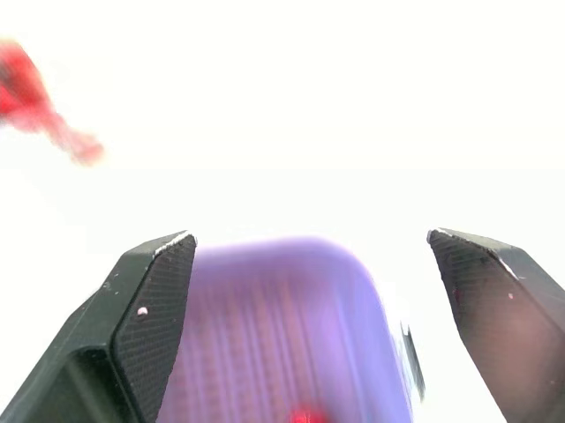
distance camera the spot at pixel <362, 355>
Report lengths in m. Approximately 0.188 meters.
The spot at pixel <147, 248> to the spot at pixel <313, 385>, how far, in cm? Approximately 16.8 centimeters.
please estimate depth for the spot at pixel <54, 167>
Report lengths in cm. Approximately 23.1 centimeters.
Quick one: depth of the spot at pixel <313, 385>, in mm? Approximately 206 millimeters.
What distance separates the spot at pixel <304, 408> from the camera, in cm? Approximately 20.3 centimeters.
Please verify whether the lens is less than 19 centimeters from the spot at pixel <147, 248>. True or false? True.
